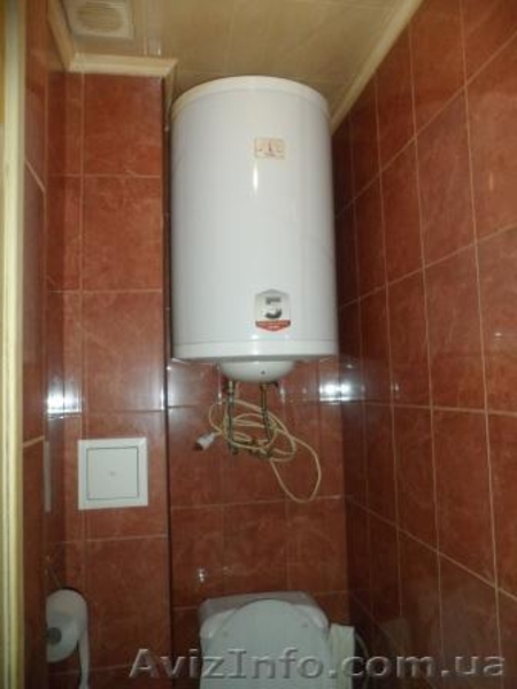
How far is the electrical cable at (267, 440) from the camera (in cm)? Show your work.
Opposite edges: (209, 410), (322, 475)
Actual size ≈ 39.0 cm
Apparent size = √((322 - 209)² + (475 - 410)²) = 130 px
Focal length ≈ 520 px
Depth = focal length × actual size / apparent size = 520 × 39.0 / 130 = 156.0 cm
